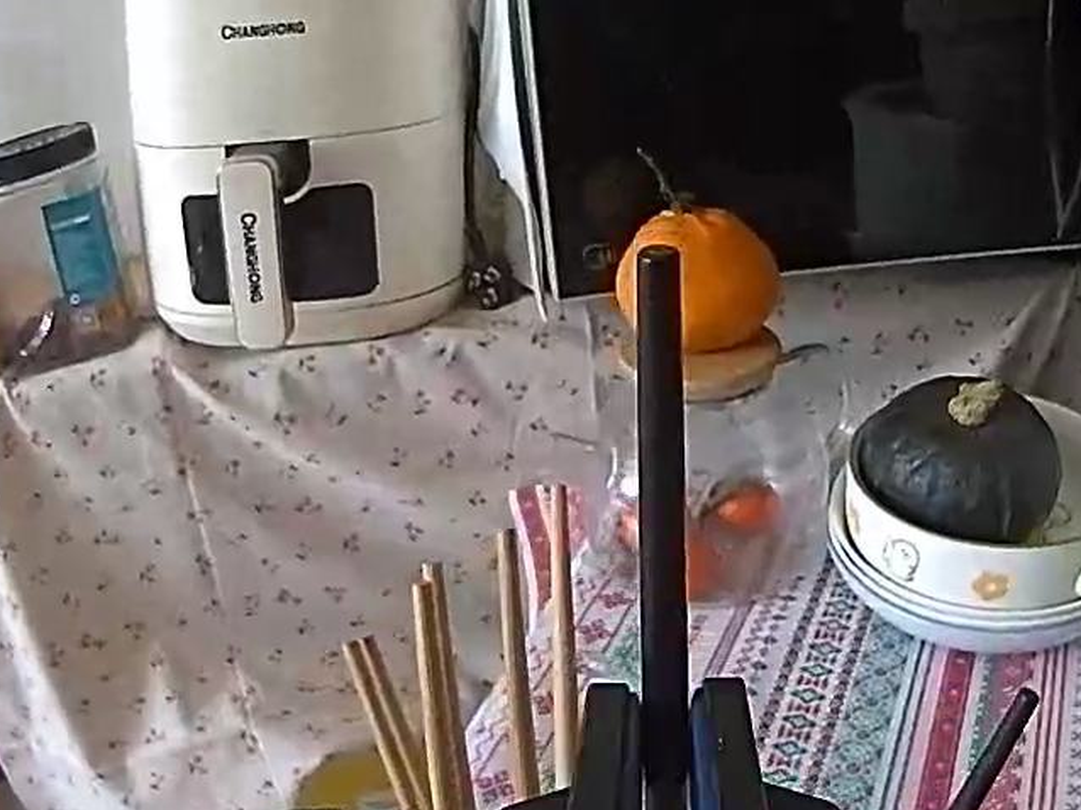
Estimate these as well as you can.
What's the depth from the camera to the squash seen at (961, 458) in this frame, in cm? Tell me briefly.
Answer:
Depth: 47.6 cm.
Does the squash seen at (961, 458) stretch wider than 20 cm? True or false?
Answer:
False
